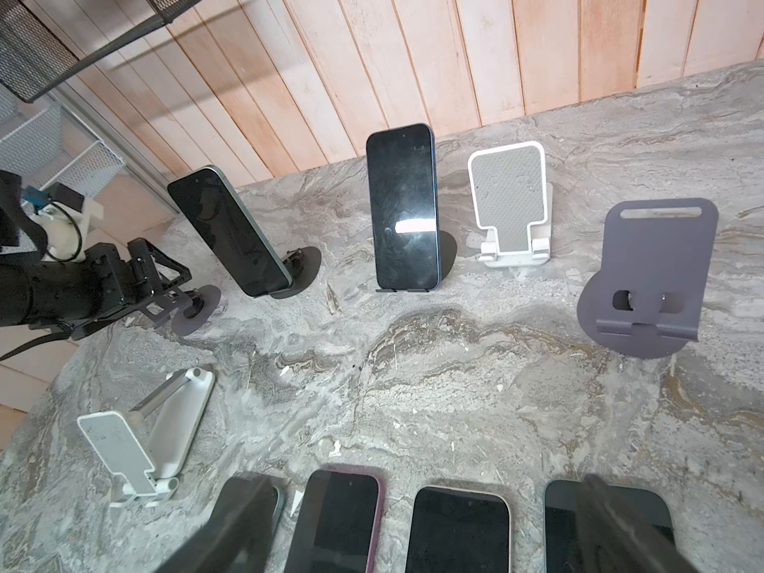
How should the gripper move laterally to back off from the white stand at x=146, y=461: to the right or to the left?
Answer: right
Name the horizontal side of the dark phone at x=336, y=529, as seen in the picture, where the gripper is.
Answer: right
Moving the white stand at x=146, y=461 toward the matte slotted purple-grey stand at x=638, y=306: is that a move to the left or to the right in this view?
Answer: right
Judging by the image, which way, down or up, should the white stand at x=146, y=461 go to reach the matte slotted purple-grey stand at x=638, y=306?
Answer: up
